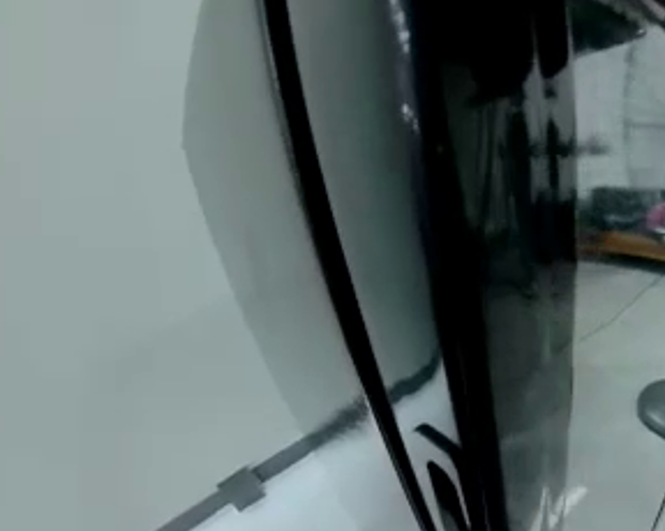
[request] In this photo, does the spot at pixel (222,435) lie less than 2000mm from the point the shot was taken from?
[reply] Yes
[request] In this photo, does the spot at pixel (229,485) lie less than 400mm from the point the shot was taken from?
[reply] No
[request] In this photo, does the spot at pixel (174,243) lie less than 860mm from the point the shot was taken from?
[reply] Yes
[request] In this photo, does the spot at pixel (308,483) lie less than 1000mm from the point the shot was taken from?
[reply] Yes
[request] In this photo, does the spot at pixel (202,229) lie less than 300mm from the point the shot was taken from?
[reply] No
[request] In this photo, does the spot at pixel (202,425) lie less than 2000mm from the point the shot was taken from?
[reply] Yes
